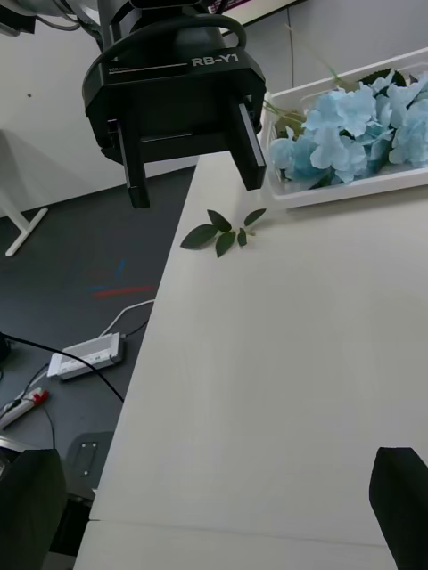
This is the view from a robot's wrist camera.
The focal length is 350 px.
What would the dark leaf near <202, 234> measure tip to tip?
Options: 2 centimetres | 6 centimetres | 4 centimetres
6 centimetres
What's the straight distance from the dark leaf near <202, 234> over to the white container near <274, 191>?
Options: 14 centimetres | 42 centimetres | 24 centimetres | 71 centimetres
14 centimetres
